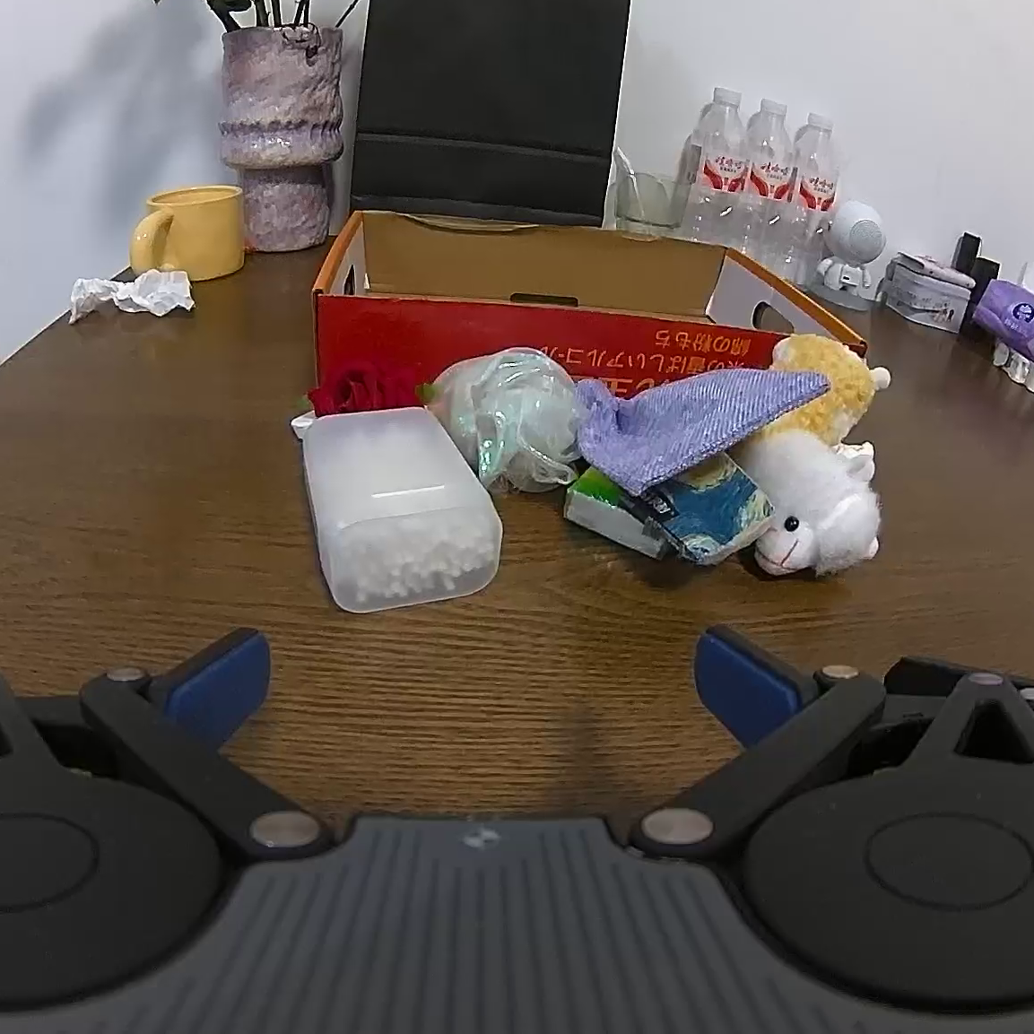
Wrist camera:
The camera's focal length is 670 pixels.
**Question:** Which way should the wrist camera pan, left or right, to bring the blue-printed tissue pack to the middle of the image?
**Answer:** right

**Question:** Splitting the photo down the middle, which half would be wrong to throw away if the blue-printed tissue pack is needed, right or left?
**Answer:** right

